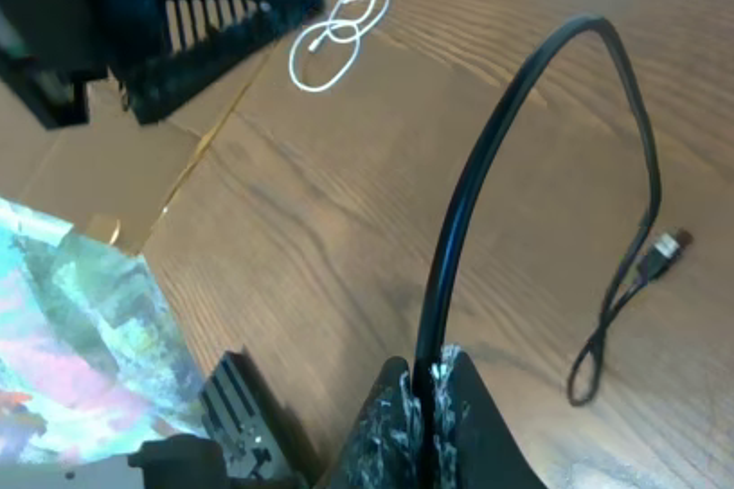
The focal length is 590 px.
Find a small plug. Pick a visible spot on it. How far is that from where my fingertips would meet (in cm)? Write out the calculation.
Where the fingertips would meet: at (410, 416), depth ≈ 9.5 cm
Small plug: at (666, 248), depth ≈ 39.7 cm
Ahead = object depth − fingertip depth = 39.7 − 9.5 = 30.2 cm
Right of the fingertips ≈ 17.4 cm
Down from the fingertips ≈ -0.3 cm
Straight-line distance = √(ahead² + right² + down²) = √(30.2² + 17.4² + (-0.3)²) = 34.9 cm
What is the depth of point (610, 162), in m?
0.46
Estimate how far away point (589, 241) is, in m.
0.44
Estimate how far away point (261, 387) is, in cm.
59.9
